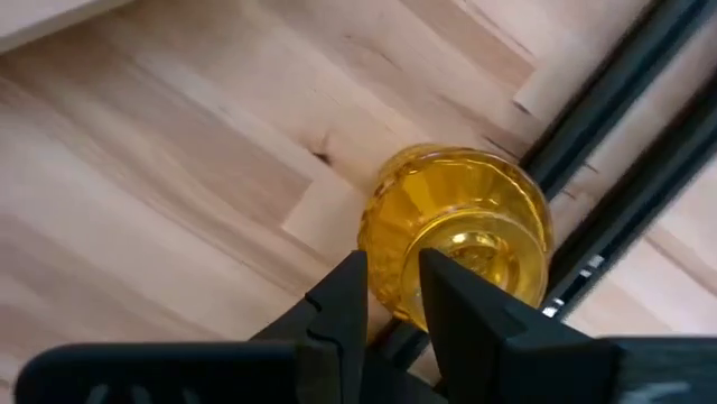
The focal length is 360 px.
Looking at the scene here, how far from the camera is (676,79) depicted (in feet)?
0.614

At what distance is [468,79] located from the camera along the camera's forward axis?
0.188 meters

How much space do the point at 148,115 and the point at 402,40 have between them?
0.440 feet

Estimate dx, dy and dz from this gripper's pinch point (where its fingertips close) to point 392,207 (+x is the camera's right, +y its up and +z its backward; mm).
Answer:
(-2, 17, -11)

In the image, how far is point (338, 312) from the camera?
67mm

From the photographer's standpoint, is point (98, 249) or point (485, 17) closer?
point (485, 17)

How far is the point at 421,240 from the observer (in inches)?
4.38

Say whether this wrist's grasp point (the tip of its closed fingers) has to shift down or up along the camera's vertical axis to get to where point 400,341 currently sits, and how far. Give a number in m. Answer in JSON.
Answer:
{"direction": "down", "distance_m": 0.060}

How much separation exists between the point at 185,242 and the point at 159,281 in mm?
30

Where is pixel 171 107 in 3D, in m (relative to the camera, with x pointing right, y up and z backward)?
(-0.098, 0.049, -0.184)

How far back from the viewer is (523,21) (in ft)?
0.594

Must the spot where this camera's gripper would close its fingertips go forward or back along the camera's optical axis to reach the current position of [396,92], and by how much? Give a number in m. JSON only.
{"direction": "forward", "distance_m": 0.079}

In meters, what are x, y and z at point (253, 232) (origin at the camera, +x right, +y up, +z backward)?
(-0.063, -0.017, -0.205)

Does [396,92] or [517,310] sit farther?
[396,92]

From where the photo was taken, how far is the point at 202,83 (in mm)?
182

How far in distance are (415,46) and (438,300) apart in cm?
13.7

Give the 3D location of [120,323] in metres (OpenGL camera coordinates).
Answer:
(-0.147, -0.072, -0.217)

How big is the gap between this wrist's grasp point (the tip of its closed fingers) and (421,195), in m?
0.024

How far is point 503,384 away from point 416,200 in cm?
6.5

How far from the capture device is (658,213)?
19.6cm

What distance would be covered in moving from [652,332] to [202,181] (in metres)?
0.290

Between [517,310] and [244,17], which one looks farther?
[244,17]

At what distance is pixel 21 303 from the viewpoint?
0.210m

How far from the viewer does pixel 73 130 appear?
185 mm

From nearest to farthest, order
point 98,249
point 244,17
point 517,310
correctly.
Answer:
1. point 517,310
2. point 244,17
3. point 98,249

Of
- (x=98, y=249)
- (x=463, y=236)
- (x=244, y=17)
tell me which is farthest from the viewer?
(x=98, y=249)
